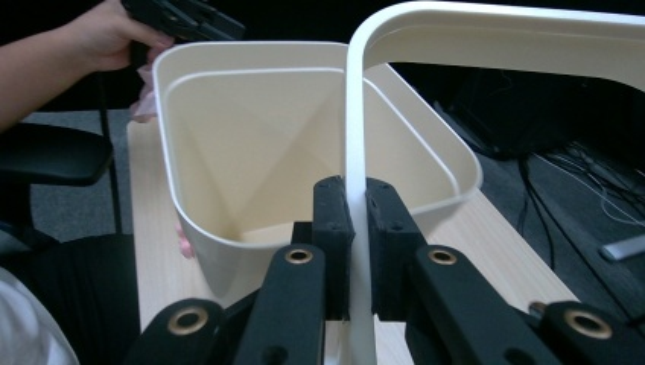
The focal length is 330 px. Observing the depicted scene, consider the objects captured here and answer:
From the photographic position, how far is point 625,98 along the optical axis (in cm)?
182.1

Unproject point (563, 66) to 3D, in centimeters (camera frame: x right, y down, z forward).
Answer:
(13.5, -6.5, 18.3)

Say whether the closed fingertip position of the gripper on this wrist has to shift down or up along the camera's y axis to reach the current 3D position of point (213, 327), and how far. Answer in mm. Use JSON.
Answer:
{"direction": "down", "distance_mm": 18}

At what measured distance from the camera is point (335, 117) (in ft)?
1.002

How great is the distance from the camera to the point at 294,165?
1.115ft

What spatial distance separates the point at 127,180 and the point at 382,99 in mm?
1255

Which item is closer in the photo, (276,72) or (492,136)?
(276,72)

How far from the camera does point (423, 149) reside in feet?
0.739

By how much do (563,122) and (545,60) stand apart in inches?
76.33

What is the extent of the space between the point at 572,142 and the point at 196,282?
2.396m

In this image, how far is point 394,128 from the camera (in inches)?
9.77

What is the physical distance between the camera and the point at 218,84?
0.249 metres

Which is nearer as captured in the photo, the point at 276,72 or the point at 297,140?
the point at 276,72

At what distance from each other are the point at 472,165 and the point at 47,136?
520mm

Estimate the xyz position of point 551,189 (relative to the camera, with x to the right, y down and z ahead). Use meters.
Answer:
(1.238, 0.040, 1.771)

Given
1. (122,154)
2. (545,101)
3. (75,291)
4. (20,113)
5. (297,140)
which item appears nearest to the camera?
(297,140)

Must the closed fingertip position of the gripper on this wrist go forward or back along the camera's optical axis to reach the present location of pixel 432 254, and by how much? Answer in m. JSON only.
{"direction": "back", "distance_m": 0.042}

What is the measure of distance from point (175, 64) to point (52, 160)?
0.318 m

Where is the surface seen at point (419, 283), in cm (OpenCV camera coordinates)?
(2.0, 2.1, 6.7)

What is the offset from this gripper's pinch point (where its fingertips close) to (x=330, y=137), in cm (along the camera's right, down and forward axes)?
(0.0, -4.9, 20.6)

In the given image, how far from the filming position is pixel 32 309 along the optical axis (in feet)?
1.189

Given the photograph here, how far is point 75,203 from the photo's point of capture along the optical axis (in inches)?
45.15

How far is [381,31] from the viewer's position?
16.2cm

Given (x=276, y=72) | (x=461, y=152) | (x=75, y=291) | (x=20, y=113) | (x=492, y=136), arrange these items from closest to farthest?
(x=461, y=152)
(x=276, y=72)
(x=20, y=113)
(x=75, y=291)
(x=492, y=136)

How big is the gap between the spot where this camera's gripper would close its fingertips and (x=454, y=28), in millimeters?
117

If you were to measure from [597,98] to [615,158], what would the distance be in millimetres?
537

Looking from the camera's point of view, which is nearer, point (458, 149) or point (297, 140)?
point (458, 149)
